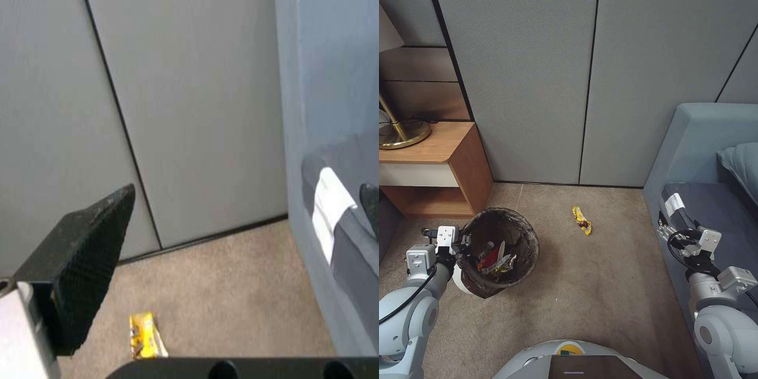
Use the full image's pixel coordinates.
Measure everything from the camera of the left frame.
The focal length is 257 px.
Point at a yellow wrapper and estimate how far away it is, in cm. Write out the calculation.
Position in the image: (146, 342)
Edge pixels: (129, 337), (160, 334)
Apparent size = √((160 - 129)² + (337 - 334)²) = 31 px
True size ≈ 7.0 cm
Distance from the camera = focal length × true size / apparent size = 257 × 7.0 / 31 = 58.0 cm
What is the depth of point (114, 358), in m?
0.613
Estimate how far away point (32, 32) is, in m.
0.543
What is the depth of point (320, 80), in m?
0.472
